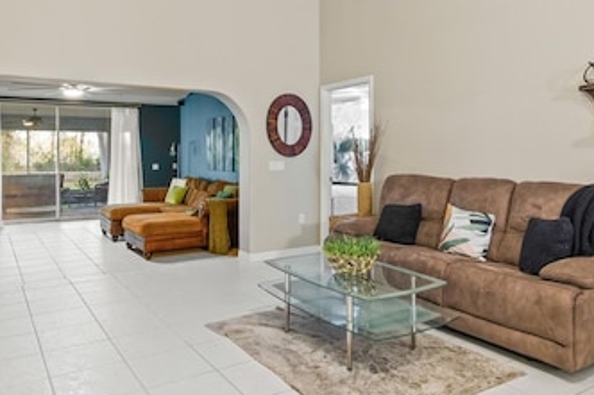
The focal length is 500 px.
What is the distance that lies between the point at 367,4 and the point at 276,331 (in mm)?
3749

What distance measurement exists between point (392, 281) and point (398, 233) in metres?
1.01

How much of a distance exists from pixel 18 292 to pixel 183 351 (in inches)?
91.0

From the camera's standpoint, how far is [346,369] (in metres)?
2.98

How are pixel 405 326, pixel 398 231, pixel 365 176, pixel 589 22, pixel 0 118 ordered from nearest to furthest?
pixel 405 326 → pixel 589 22 → pixel 398 231 → pixel 365 176 → pixel 0 118

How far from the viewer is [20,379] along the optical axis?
285cm

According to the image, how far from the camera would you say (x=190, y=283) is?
4.94 meters

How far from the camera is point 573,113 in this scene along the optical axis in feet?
12.3

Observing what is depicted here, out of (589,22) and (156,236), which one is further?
(156,236)

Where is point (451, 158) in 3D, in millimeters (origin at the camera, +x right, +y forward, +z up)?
(1438, 4656, 381)

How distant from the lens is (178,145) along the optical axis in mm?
10598

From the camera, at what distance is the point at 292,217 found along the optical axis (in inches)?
245

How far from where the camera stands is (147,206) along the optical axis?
298 inches

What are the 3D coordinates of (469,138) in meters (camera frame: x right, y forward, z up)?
(1.55, 4.49, 0.55)

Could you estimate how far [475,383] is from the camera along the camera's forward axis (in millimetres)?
2838

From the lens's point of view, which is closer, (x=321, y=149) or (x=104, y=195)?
(x=321, y=149)

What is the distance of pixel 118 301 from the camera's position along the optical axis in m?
4.34

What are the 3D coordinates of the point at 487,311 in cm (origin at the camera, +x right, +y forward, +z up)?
(118, 319, -70)

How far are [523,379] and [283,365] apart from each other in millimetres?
1351

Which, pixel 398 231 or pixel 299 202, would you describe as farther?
pixel 299 202

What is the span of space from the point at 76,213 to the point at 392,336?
869 centimetres

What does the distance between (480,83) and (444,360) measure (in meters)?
2.45

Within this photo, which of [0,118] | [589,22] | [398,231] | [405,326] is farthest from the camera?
[0,118]
